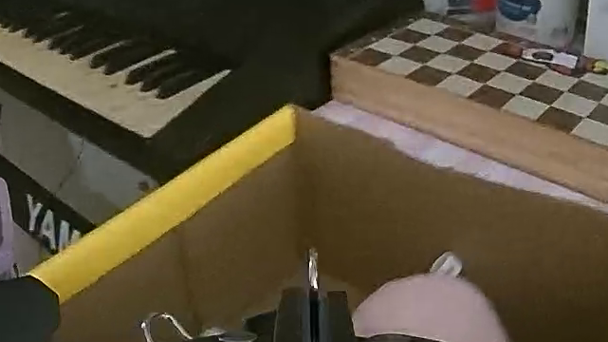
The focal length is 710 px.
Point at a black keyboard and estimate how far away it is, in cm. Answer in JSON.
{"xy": [156, 40], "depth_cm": 75.8}
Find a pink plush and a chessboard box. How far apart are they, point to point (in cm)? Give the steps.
Pink plush: pixel (451, 311), depth ≈ 32.1 cm
Chessboard box: pixel (598, 161), depth ≈ 49.1 cm
Offset across the image ≈ 16.1 cm
Depth offset = 49.1 - 32.1 = 17.0 cm
Total distance = sqrt(offset across the image^2 + depth offset^2) = sqrt(16.1^2 + 17.0^2) = 23.4 cm
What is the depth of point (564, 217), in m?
0.321
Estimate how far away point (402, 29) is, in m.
0.683
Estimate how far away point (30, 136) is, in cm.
192.8
